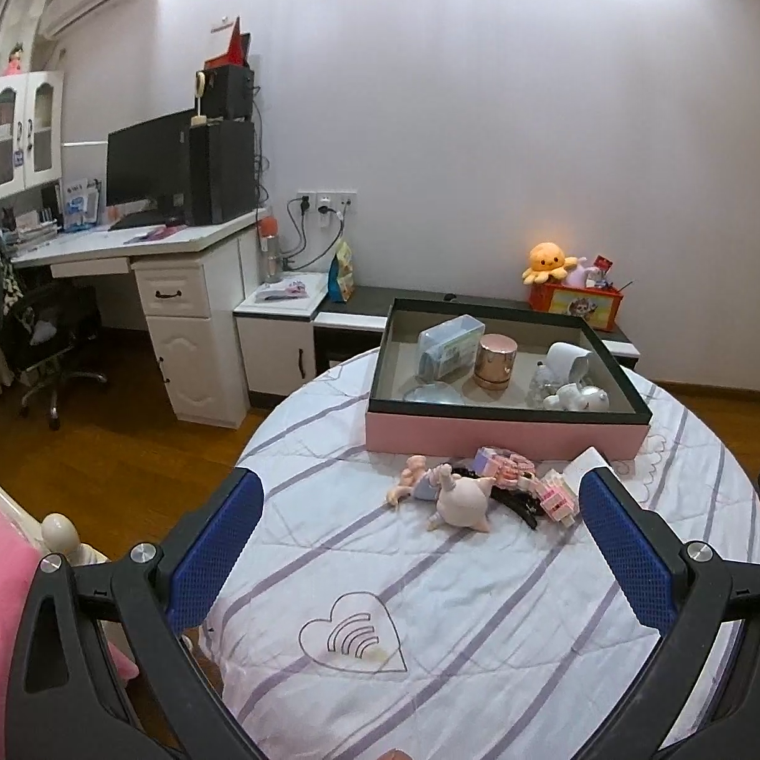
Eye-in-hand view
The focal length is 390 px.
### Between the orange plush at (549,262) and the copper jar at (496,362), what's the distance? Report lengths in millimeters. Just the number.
1023

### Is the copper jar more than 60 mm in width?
nope

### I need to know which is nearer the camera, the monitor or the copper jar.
copper jar

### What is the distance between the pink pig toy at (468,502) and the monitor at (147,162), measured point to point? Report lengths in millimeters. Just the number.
1727

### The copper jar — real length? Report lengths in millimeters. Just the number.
66

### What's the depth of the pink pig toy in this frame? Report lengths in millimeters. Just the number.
274

